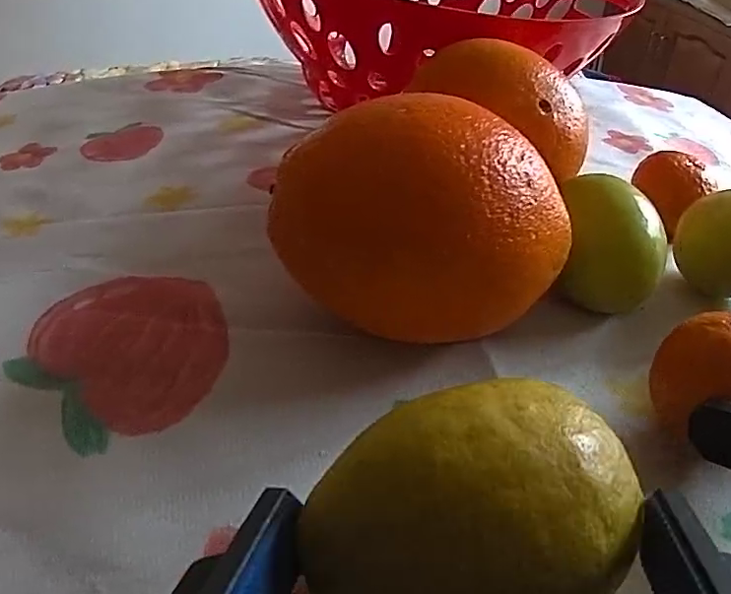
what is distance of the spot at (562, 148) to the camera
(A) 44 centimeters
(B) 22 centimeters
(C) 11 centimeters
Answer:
B
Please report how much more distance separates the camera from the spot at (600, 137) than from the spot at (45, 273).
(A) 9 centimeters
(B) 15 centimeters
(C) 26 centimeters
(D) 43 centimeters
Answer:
B
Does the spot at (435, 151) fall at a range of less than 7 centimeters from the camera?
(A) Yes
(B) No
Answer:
B
